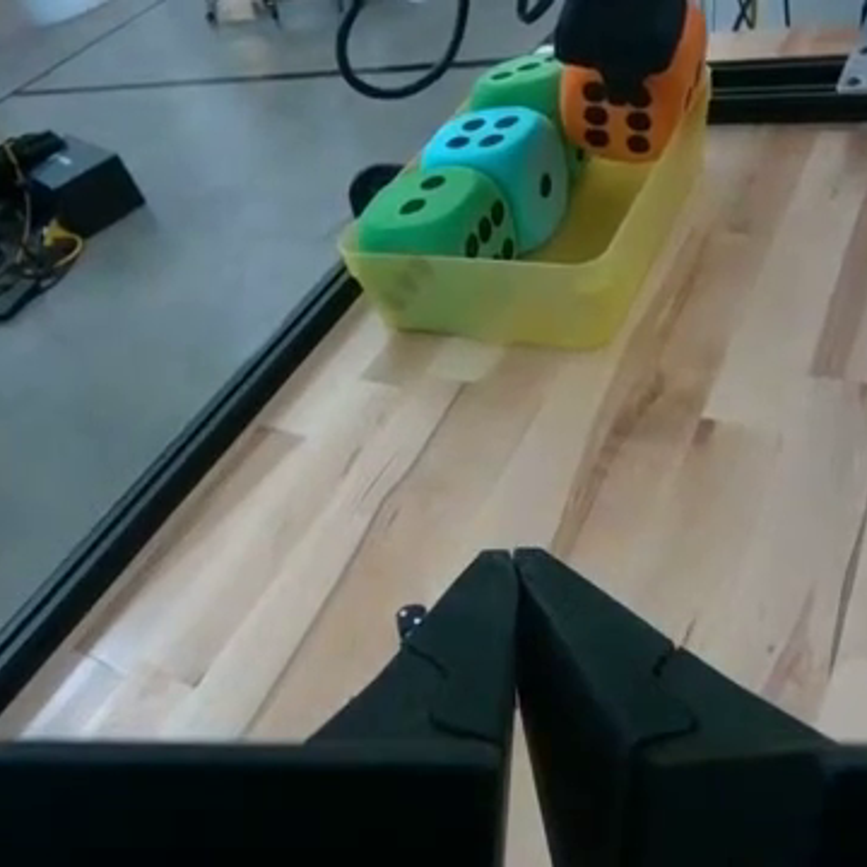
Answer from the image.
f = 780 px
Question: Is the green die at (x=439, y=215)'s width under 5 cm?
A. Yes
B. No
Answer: B.

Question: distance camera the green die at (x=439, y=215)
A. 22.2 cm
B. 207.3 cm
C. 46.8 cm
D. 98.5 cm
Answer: C.

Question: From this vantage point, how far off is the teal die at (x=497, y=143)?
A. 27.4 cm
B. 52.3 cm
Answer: B.

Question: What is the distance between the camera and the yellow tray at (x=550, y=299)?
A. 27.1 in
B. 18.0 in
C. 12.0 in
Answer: B.

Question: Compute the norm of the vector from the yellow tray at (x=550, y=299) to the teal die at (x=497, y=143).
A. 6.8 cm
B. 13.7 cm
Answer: B.

